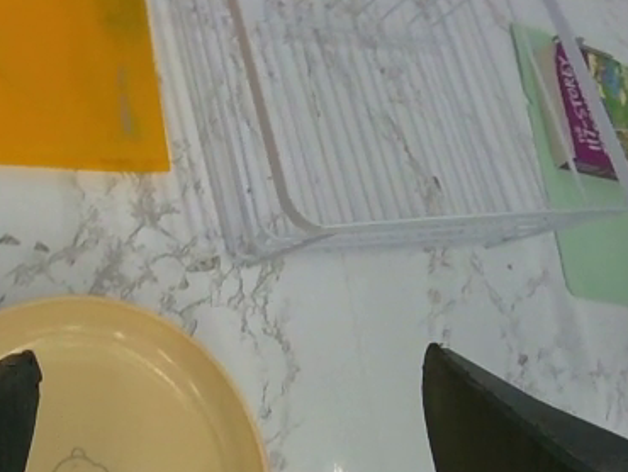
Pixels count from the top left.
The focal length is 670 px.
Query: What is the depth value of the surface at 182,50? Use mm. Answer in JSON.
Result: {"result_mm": 501}
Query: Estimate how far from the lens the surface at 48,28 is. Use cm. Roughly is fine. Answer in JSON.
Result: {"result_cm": 44}
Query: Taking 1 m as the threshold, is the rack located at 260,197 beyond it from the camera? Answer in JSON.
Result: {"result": false}
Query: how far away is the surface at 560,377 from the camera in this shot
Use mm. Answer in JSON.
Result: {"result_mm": 574}
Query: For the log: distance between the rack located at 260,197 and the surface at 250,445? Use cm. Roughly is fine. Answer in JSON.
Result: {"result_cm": 19}
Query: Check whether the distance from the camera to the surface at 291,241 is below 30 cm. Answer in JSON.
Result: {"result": false}
